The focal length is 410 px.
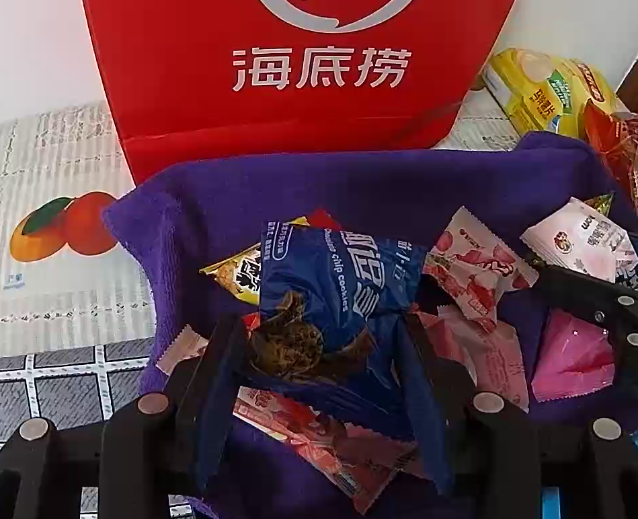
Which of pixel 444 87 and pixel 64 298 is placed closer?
pixel 64 298

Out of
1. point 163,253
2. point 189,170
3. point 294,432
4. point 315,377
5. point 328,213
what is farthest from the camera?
point 328,213

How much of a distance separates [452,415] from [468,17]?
0.664 feet

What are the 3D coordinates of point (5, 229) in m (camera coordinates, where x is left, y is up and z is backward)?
(0.210, 0.015, -0.219)

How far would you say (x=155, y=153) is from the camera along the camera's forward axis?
22.0 cm

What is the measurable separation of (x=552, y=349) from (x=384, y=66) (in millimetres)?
190

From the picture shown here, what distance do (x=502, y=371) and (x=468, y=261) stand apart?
6.8cm

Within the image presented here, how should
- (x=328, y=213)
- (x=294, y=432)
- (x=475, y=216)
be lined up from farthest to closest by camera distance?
(x=475, y=216) → (x=328, y=213) → (x=294, y=432)

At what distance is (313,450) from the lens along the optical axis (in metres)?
0.17

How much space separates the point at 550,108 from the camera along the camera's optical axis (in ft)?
0.99

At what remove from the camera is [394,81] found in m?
0.22

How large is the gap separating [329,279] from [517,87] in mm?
320

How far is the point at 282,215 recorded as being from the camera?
240 mm

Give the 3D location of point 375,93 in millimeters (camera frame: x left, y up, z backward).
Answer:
(-33, 94, -222)

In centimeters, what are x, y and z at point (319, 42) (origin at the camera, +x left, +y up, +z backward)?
(0.0, 10.5, -18.2)

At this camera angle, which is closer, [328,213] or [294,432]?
[294,432]

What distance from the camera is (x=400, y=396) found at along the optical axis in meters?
0.11

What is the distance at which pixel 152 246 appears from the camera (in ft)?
0.66

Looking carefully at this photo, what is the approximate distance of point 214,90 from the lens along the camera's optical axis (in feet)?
0.64

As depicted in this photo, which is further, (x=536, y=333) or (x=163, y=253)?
(x=536, y=333)

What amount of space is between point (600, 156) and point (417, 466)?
0.971 feet

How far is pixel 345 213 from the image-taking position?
9.84 inches

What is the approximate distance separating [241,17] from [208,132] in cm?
7.6
